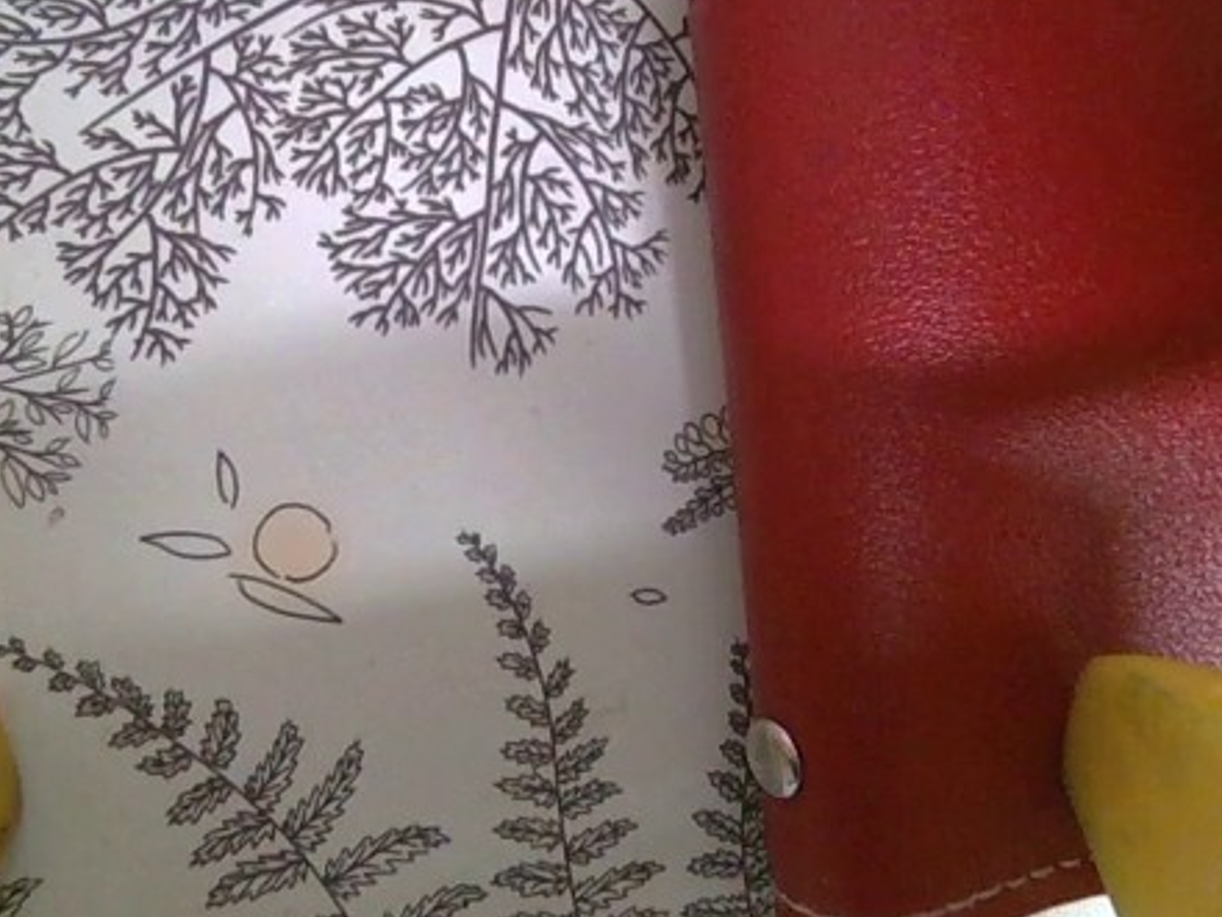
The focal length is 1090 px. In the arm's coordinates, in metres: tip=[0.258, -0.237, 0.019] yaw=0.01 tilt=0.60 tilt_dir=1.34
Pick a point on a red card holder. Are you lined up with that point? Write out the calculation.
Red card holder: pixel (1037, 9)
Spot straight below the gripper: (515, 697)
Error right in the image ≈ 0.044 m
Error up in the image ≈ 0.060 m
Image right, in the arm's axes = (cos(yaw), sin(yaw)) = (cos(0.01), sin(0.01)) = (1.000, 0.010)
Image up, in the arm's axes = (-sin(yaw), cos(yaw)) = (-0.010, 1.000)
Move = error right × image right + error up × image up = 0.044 × (1.000, 0.010) + 0.060 × (-0.010, 1.000) = (0.043, 0.060) m
Target = tip + move = (0.258, -0.237) + (0.043, 0.060) = (0.301, -0.177) m
Length of the move = √(0.043² + 0.060²) = 0.074 m
Lined up (within 0.02 m)? 0.074 ≥ 0.02, so no
